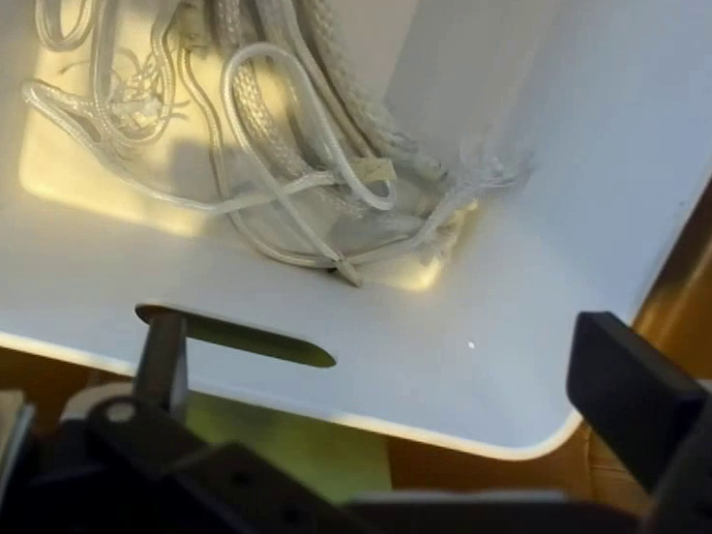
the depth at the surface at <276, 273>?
42.0 cm.

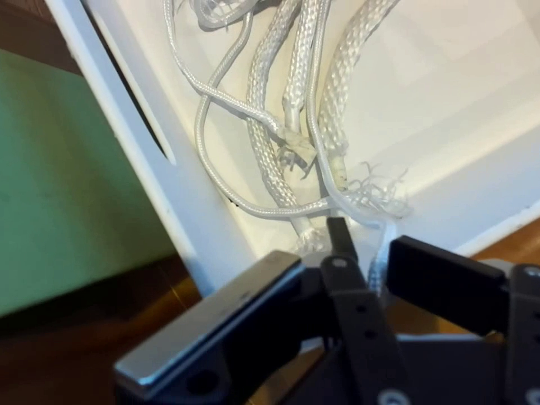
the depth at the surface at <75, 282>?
15.0 cm.

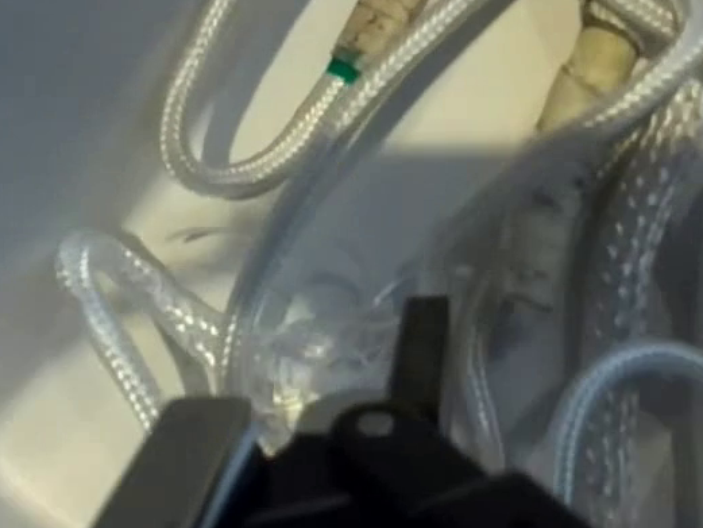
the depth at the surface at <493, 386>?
22.2 cm.

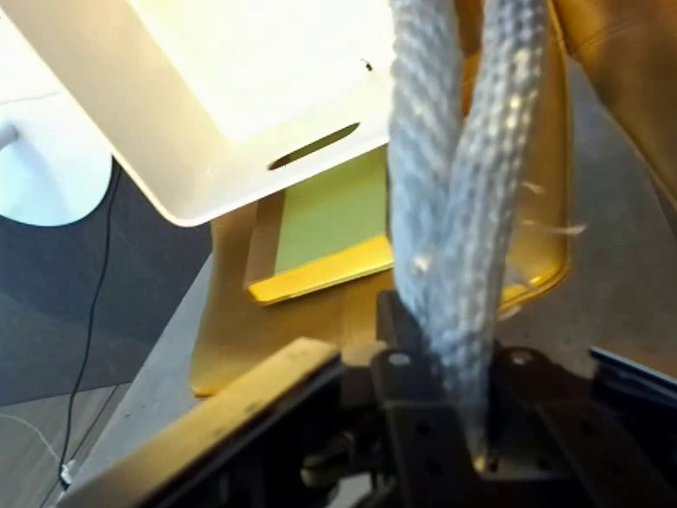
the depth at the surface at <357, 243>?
50.2 cm.

